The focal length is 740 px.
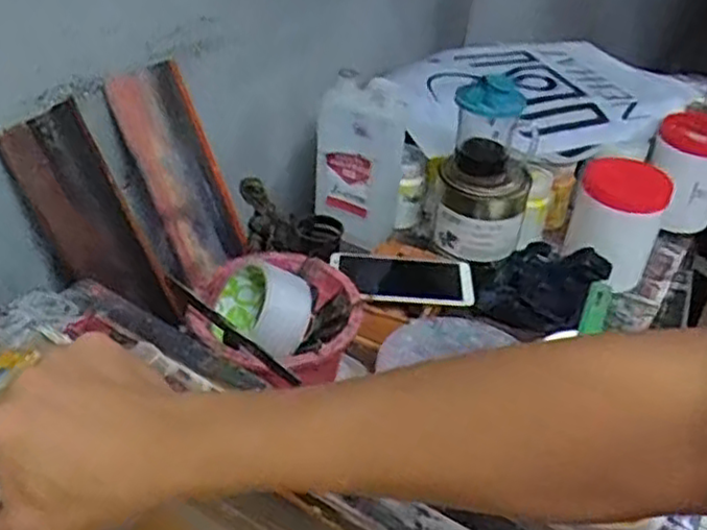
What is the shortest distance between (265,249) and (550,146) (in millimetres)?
419

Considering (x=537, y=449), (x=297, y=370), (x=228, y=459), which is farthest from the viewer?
(x=297, y=370)

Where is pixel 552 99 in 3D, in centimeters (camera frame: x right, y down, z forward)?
(27.7, -23.0, 102.8)

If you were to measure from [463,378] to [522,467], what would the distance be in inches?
1.67

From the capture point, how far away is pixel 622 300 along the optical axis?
91.6 centimetres

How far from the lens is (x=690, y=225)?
3.294 ft

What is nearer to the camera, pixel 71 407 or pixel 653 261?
pixel 71 407

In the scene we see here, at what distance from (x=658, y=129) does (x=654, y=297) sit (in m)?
0.246

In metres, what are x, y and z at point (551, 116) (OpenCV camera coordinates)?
(0.266, -0.199, 0.991)

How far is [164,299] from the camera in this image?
735 millimetres

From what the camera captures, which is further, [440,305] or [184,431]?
[440,305]

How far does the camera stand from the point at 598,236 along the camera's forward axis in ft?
3.609

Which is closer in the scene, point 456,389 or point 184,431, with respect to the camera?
point 456,389

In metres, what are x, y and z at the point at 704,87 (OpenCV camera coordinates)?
(0.494, -0.251, 1.041)

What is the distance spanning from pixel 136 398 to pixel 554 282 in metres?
0.609

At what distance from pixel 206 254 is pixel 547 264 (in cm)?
39.5

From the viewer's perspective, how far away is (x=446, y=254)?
2.893 feet

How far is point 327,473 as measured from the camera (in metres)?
0.323

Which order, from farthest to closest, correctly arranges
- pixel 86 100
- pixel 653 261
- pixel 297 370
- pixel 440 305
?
1. pixel 653 261
2. pixel 440 305
3. pixel 86 100
4. pixel 297 370

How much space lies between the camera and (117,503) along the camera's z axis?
337 millimetres

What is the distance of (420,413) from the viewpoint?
1.016ft

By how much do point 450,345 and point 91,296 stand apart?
36.2 cm

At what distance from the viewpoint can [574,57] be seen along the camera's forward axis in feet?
3.741
